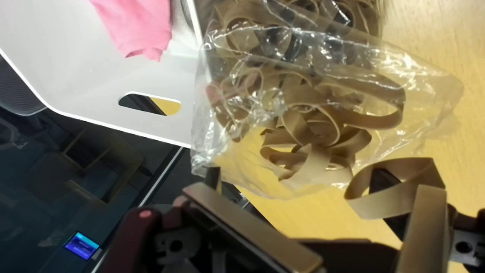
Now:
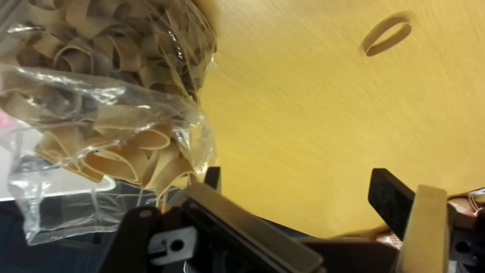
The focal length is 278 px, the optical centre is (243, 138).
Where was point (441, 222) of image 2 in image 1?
on the gripper
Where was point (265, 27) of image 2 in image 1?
[429, 55]
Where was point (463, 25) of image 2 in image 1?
out of view
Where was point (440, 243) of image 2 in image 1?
on the gripper
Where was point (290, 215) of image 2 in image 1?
hidden
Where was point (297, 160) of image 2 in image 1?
hidden
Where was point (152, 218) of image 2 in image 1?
on the gripper
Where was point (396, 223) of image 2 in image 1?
on the gripper
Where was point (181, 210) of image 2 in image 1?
on the gripper
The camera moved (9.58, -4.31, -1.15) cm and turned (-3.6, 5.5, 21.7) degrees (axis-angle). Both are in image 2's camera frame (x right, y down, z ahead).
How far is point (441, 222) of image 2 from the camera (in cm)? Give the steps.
Match in image 1: it moves with the camera, so can't triangulate
Depth by eye ≈ 9.6 cm
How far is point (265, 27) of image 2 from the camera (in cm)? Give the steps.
Match in image 1: (429, 55)
Lens distortion: small
With the camera's turn undone = (429, 55) rotated by (3.6, -5.5, -21.7) degrees = (353, -16)
Shift in x = 353 - 265 = 88 px
Pixels from centre = 353 - 243 = 110 px
Depth = (focal length · move right - pixels from centre · move ahead) / shift = (278 · 9.58 - 110 · (-1.15)) / 88 = (2663.24 - (-126.5)) / 88 = 2789.74 / 88 = 31.7 cm
